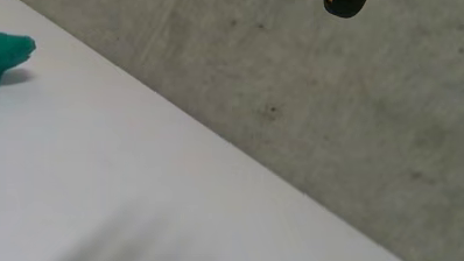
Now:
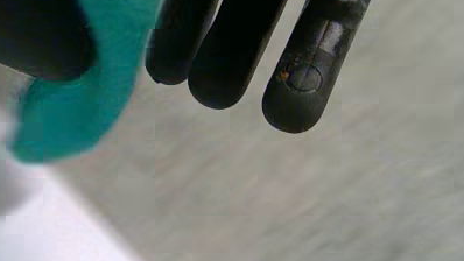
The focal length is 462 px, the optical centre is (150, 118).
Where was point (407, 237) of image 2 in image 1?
out of view
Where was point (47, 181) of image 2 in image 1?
[319, 212]
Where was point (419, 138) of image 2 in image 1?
out of view
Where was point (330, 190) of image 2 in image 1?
out of view
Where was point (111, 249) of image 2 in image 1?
out of view
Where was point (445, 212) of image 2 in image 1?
out of view
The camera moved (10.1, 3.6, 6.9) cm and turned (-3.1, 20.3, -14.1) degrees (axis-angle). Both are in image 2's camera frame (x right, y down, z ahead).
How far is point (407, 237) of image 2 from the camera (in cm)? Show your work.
In image 1: out of view, so can't triangulate
Depth ≈ 58.2 cm
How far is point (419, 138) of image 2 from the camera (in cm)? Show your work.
In image 1: out of view, so can't triangulate
Depth ≈ 55.7 cm
